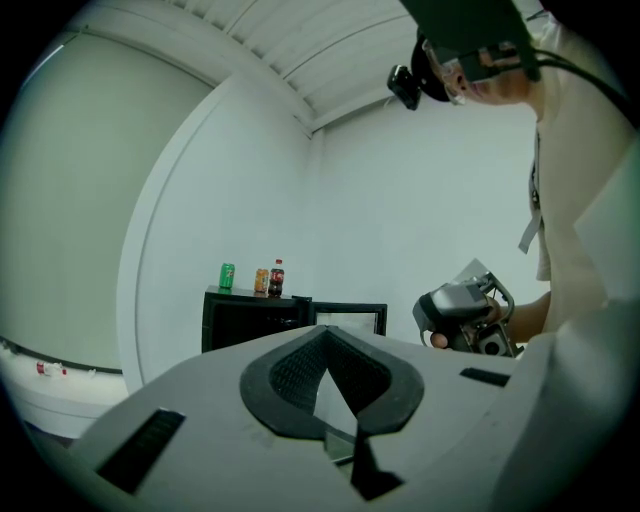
- Camera-to-spot at pixel (275,234) range?
- roughly 1.057 meters
- Check whether the spot at pixel (377,158) lies at a greater depth than the spot at pixel (302,124). (yes/no)
- no
- Depth of the spot at pixel (365,252) from the viewer?
- roughly 0.958 meters
- How far does the camera sit from the spot at pixel (266,122)?
- roughly 0.982 meters
- Which is closer to the camera if you compare the spot at pixel (306,389) and the spot at pixel (293,245)?
- the spot at pixel (306,389)
